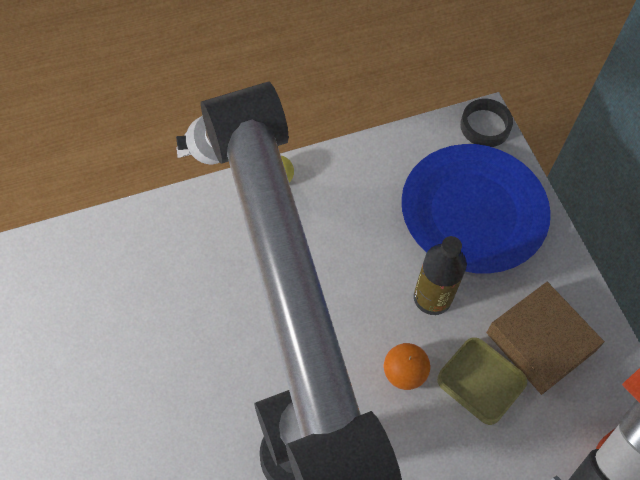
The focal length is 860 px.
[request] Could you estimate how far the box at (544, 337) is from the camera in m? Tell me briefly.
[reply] It's 1.37 m away.
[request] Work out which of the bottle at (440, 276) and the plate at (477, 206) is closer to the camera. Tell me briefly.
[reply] Looks like the bottle.
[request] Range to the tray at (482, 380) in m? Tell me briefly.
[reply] 1.38 m or so.
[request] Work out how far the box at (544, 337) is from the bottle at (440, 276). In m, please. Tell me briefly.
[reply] ~0.21 m
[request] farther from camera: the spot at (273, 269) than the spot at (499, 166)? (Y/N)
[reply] N
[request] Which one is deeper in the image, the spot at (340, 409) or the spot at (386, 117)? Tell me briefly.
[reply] The spot at (386, 117), I'd say.
